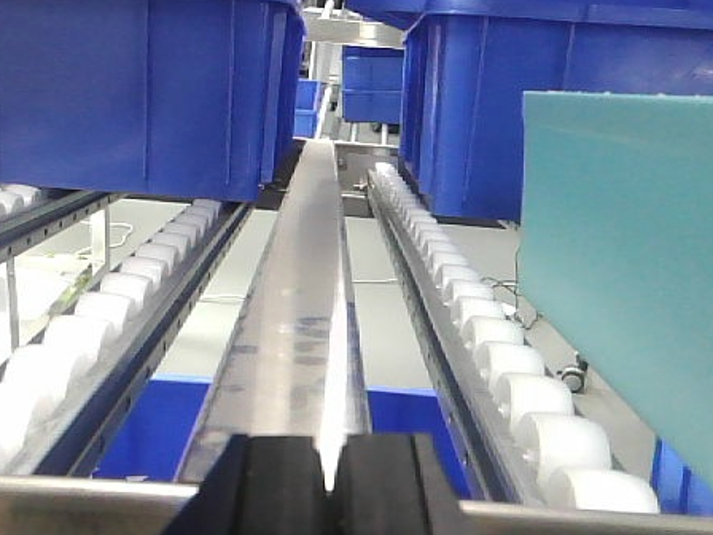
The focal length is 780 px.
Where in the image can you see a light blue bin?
(685, 296)

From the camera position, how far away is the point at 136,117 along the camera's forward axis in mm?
606

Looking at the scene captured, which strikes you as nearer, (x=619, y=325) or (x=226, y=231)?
(x=619, y=325)

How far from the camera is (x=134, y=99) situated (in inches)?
23.65

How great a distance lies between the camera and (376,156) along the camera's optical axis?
105.4 centimetres

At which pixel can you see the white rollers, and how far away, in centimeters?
(492, 352), 34.8 centimeters

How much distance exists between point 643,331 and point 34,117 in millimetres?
494

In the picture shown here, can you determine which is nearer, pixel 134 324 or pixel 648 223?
pixel 648 223

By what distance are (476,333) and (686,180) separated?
6.13 inches

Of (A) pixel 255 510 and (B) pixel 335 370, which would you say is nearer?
(A) pixel 255 510

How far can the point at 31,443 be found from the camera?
262mm

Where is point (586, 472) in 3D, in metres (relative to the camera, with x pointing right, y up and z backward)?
(0.072, -0.065, -0.254)

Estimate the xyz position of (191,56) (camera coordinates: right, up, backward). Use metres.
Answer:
(-0.126, 0.161, -0.594)

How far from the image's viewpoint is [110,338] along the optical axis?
1.064 ft

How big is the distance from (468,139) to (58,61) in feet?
1.065

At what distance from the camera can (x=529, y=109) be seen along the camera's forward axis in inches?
16.03

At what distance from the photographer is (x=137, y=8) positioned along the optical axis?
0.580 metres

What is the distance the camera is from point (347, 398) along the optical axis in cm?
27.4

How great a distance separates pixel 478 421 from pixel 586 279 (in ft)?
0.257
